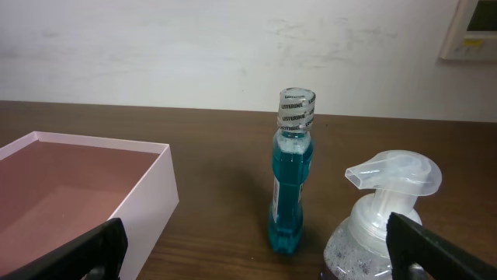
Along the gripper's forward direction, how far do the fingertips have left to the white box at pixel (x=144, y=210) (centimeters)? 13.0 cm
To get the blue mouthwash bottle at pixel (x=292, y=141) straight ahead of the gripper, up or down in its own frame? Down
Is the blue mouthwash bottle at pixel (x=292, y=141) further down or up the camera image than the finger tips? Up
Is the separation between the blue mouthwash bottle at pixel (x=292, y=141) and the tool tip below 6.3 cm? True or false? False
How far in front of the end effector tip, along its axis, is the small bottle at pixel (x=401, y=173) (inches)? 1.8 in
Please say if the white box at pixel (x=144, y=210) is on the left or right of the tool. Left
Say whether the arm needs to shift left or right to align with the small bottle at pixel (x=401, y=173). Right
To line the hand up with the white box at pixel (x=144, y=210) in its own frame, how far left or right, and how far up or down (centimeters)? Left 10.5 cm, down 10.1 cm
